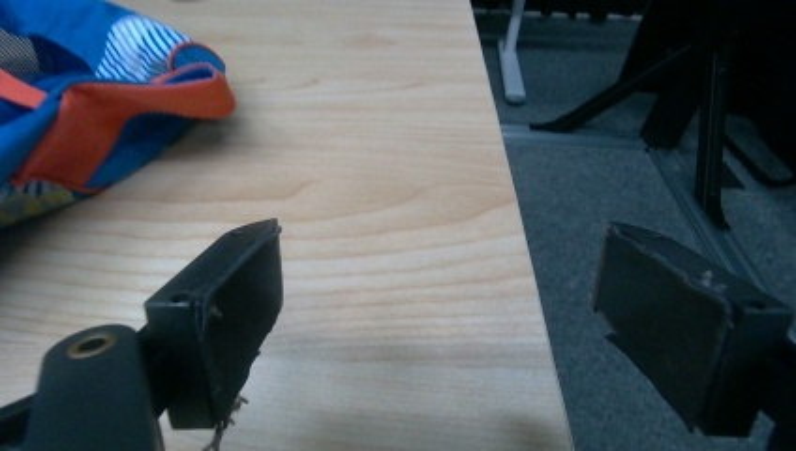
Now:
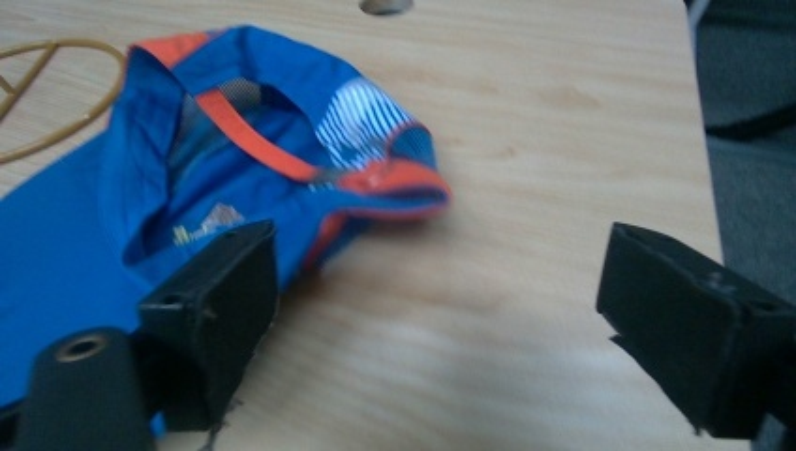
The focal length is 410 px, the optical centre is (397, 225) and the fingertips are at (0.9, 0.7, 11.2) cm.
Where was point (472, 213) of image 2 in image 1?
[275, 128]
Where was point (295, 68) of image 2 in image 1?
[65, 15]
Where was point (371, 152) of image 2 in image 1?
[155, 78]
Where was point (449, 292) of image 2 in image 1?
[248, 189]
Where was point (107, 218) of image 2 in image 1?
out of view
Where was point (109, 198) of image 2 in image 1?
out of view
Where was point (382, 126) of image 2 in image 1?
[160, 48]
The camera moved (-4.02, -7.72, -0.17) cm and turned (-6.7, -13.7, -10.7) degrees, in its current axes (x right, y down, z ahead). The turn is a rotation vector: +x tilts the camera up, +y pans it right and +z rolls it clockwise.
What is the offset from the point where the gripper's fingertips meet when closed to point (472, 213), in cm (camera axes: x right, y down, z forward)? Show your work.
Same point in image 1: (275, 128)
Lens distortion: small
With the camera's turn undone = (275, 128) rotated by (6.7, 13.7, 10.7) degrees = (398, 68)
Disparity in y = 68 - 213 = -145 px
Pixels from centre = 68 - 225 = -157 px
Depth = (focal length × move down - pixels from centre × move ahead) / disparity = (410 × (-7.72) - (-157) × (-0.17)) / (-145) = (-3165.2 - 26.69) / (-145) = -3191.89 / (-145) = 22.0 cm
Right of the camera = (x - centre x) × depth / focal length = (472 - 397) × 22.0 / 410 = 4.0 cm
Down from the camera = (y - centre y) × depth / focal length = (213 - 225) × 22.0 / 410 = -0.6 cm
Offset = (right, down, depth) - fingertips = (4.0, -0.6, 22.0) - (0.9, 0.7, 11.2) = (3.1, -1.3, 10.8) cm
Would the fingertips close on that exact spot? no
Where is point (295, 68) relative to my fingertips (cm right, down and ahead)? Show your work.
Same point in image 1: (65, 15)
Lens distortion: small
With the camera's turn undone = (65, 15) rotated by (6.7, 13.7, 10.7) degrees = (229, -62)
Disparity in y = -62 - 68 = -130 px
Pixels from centre = -62 - 225 = -287 px
Depth = (focal length × move down - pixels from centre × move ahead) / disparity = (410 × (-7.72) - (-287) × (-0.17)) / (-130) = (-3165.2 - 48.79) / (-130) = -3213.99 / (-130) = 24.7 cm
Right of the camera = (x - centre x) × depth / focal length = (295 - 397) × 24.7 / 410 = -6.1 cm
Down from the camera = (y - centre y) × depth / focal length = (68 - 225) × 24.7 / 410 = -9.5 cm
Offset = (right, down, depth) - fingertips = (-6.1, -9.5, 24.7) - (0.9, 0.7, 11.2) = (-7.0, -10.2, 13.5) cm
Would the fingertips close on that exact spot? no
